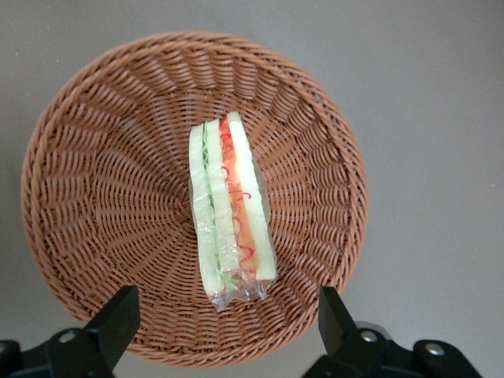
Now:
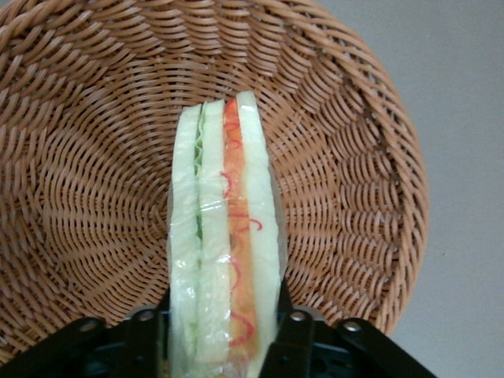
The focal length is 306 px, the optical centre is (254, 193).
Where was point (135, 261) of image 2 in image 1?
[165, 241]
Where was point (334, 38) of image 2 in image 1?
[289, 72]
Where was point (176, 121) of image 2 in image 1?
[187, 136]
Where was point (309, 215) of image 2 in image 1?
[288, 194]
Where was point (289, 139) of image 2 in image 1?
[268, 141]
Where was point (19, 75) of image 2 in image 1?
[82, 116]
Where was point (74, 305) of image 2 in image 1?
[122, 280]
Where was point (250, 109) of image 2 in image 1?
[237, 123]
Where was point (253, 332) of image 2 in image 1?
[254, 253]
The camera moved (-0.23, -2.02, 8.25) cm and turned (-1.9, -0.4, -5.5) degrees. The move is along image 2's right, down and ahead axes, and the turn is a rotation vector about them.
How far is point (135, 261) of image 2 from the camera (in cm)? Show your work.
In image 1: (165, 241)
Lens distortion: small
Without the rotation = (165, 241) rotated by (1.9, 0.4, 5.5) degrees = (164, 222)
Parallax in y = 222 - 261 = -39 px
Pixels from centre = 222 - 193 = 29 px
Depth = (focal length * move down - pixels from centre * move ahead) / parallax = (306 * (-2.02) - 29 * 8.25) / (-39) = (-618.12 - 239.25) / (-39) = -857.37 / (-39) = 22.0 cm
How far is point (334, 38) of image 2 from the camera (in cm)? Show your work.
In image 1: (289, 72)
Lens distortion: small
Without the rotation = (289, 72) rotated by (1.9, 0.4, 5.5) degrees = (304, 64)
Parallax in x = 304 - 334 = -30 px
Pixels from centre = 304 - 254 = 50 px
Depth = (focal length * move right - pixels from centre * move ahead) / parallax = (306 * (-0.23) - 50 * 8.25) / (-30) = (-70.38 - 412.5) / (-30) = -482.88 / (-30) = 16.1 cm
